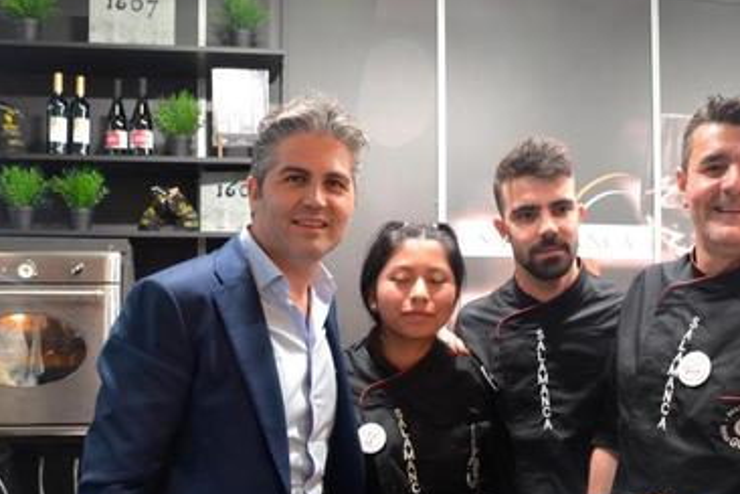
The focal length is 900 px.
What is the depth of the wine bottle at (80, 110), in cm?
427.0
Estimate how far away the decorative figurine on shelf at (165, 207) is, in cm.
431.2
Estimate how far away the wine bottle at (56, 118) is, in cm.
423.8
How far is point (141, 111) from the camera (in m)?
4.422
